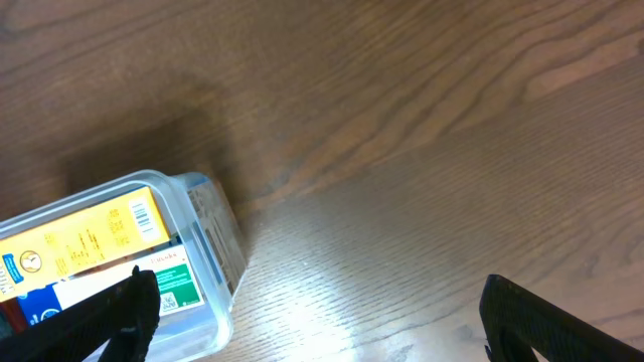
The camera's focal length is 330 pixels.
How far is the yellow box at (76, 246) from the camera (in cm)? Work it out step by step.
Physical size ≈ 3.9 cm
Opposite edges: (65, 217), (85, 269)
Size in pixels = √((85 − 65)² + (269 − 217)²) = 56 px
Distance = focal length × physical size / size in pixels = 330 × 3.9 / 56 = 23.0 cm
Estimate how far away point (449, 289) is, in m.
0.313
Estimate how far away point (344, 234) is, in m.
0.307
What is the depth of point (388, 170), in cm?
29.9
